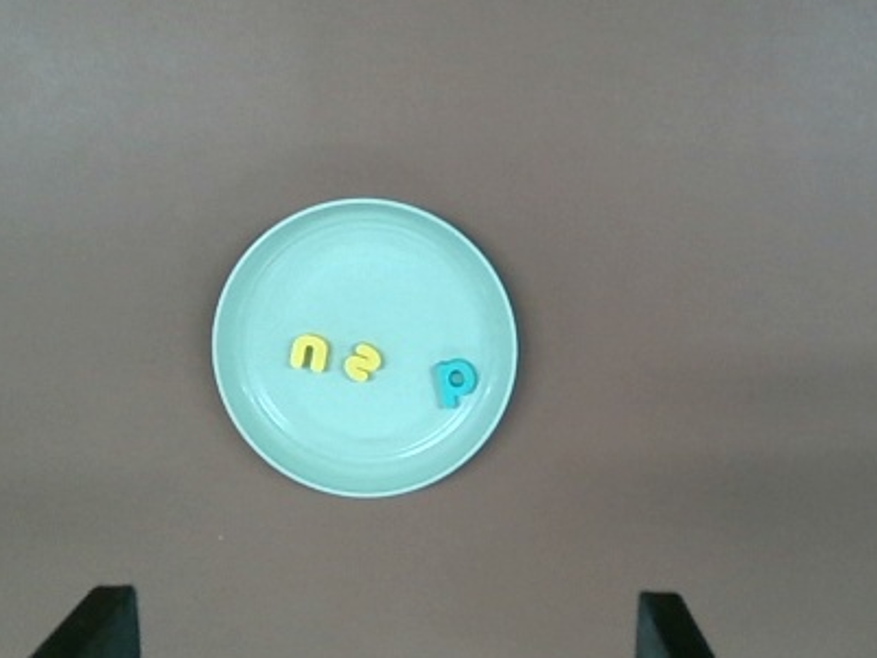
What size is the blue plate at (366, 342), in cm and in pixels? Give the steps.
Real span ≈ 19.9 cm
Edge pixels: (213, 347), (517, 347)
Span in pixels = 517 − 213 = 304 px
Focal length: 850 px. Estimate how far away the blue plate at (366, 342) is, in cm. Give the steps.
Distance = focal length × real span ÷ span in pixels = 850 × 19.9 ÷ 304 = 55.6 cm
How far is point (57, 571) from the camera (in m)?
0.605
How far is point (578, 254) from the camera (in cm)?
56.8
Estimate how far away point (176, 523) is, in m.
0.599
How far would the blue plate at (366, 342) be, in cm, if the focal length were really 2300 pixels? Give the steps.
Distance = focal length × real span ÷ span in pixels = 2300 × 19.9 ÷ 304 = 150.6 cm
